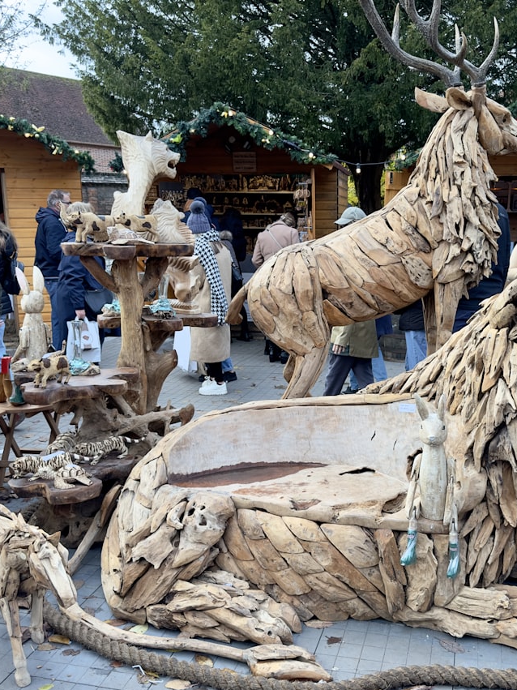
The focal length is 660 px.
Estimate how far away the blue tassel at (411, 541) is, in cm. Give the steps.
Endpoints: (415, 516), (405, 566)
True size ≈ 18.0 cm
Size in pixels = √((415 - 405)² + (566 - 516)²) = 51 px
Distance from the camera = focal length · true size / size in pixels = 660 · 18.0 / 51 = 232.9 cm
